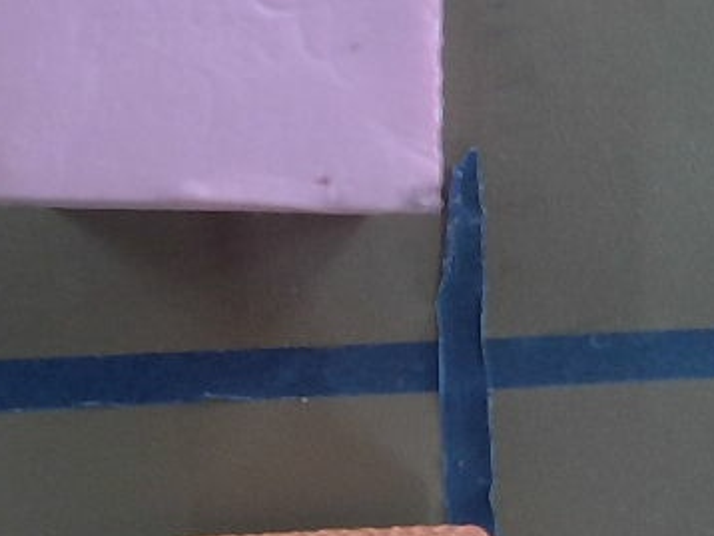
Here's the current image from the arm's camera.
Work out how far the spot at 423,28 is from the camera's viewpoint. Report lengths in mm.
115 millimetres
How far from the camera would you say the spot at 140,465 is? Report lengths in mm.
171 millimetres
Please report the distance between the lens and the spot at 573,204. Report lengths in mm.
180 millimetres
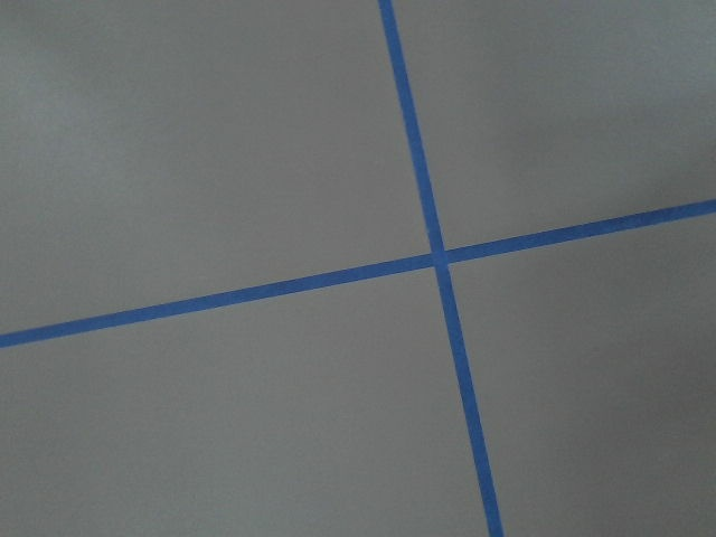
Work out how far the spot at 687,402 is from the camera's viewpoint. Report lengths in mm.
365 millimetres
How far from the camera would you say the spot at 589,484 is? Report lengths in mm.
366 millimetres
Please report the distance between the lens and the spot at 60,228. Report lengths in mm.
395 millimetres
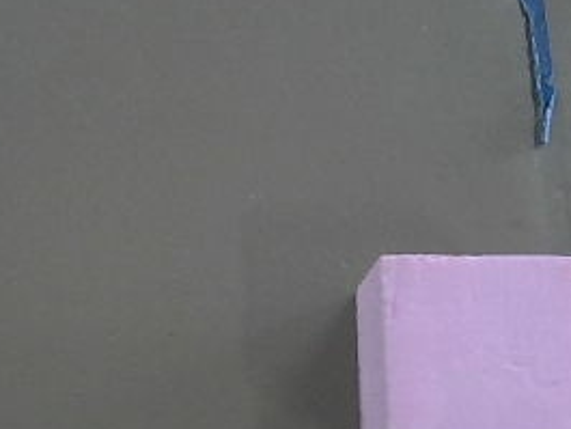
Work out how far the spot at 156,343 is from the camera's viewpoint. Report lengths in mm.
347 millimetres
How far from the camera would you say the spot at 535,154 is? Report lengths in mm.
375 millimetres
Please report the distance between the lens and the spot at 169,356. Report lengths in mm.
346 millimetres
